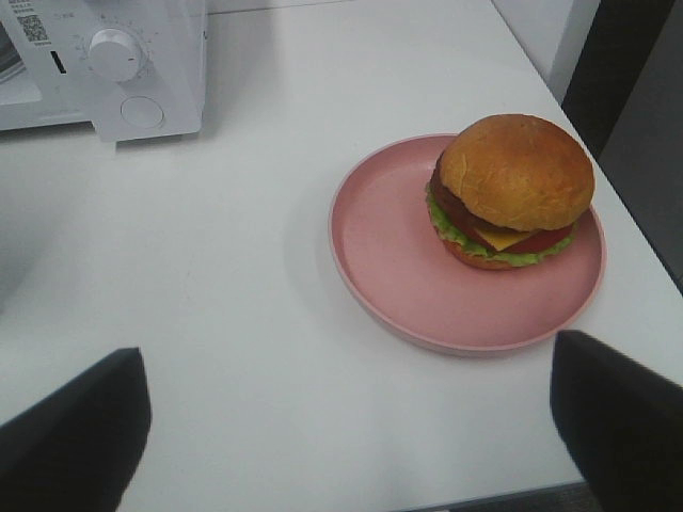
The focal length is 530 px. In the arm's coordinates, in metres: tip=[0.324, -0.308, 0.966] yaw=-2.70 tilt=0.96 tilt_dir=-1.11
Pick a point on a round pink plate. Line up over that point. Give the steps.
Round pink plate: pixel (395, 257)
Spot straight below the gripper: below the image
Gap right in the image ≈ 0.043 m
Gap up in the image ≈ 0.180 m
Image right, in the arm's axes = (cos(yaw), sin(yaw)) = (cos(-2.70), sin(-2.70)) = (-0.904, -0.427)
Image up, in the arm's axes = (-sin(yaw), cos(yaw)) = (0.427, -0.904)
Move = gap right · image right + gap up · image up = 0.043 · (-0.904, -0.427) + 0.180 · (0.427, -0.904) = (0.038, -0.181) m
Goal = tip + move = (0.324, -0.308) + (0.038, -0.181) = (0.362, -0.489) m
Distance to move = √(0.038² + (-0.181)²) = 0.185 m
Lined up before moving (within 0.02 m)? 0.185 ≥ 0.02, so no
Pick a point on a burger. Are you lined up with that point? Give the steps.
Burger: pixel (512, 192)
Spot straight below the gripper: below the image
Gap right in the image ≈ 0.114 m
Gap up in the image ≈ 0.180 m
Image right, in the arm's axes = (cos(yaw), sin(yaw)) = (cos(-2.70), sin(-2.70)) = (-0.904, -0.427)
Image up, in the arm's axes = (-sin(yaw), cos(yaw)) = (0.427, -0.904)
Move = gap right · image right + gap up · image up = 0.114 · (-0.904, -0.427) + 0.180 · (0.427, -0.904) = (-0.026, -0.211) m
Goal = tip + move = (0.324, -0.308) + (-0.026, -0.211) = (0.298, -0.519) m
Distance to move = √((-0.026)² + (-0.211)²) = 0.213 m
Lined up (within 0.02 m)? 0.213 ≥ 0.02, so no
